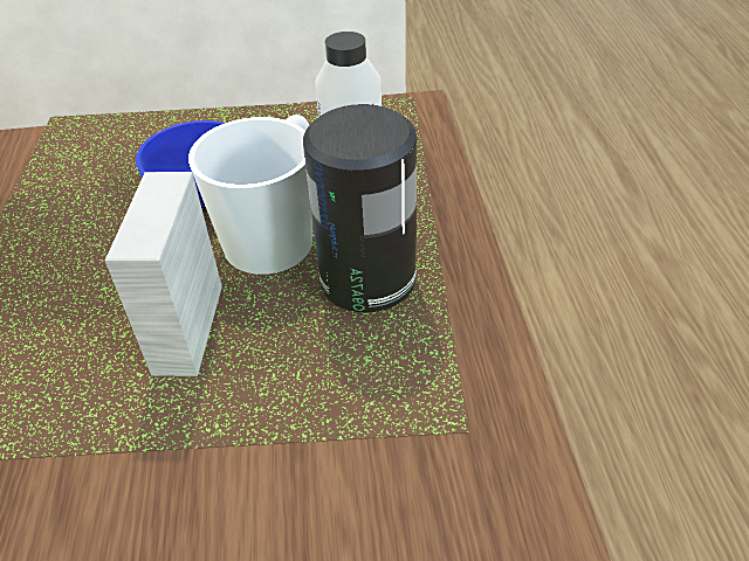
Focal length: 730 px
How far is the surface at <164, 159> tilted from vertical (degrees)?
27°.

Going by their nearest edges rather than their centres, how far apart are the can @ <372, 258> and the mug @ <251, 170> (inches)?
0.5 inches.

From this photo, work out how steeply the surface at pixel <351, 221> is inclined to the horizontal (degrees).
90°.

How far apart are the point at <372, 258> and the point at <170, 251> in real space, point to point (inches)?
4.7 inches.

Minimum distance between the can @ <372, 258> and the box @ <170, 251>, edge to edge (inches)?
2.7 inches.

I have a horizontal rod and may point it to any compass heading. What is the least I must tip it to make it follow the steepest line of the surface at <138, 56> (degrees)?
90°.

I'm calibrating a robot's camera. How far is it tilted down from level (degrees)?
44°.

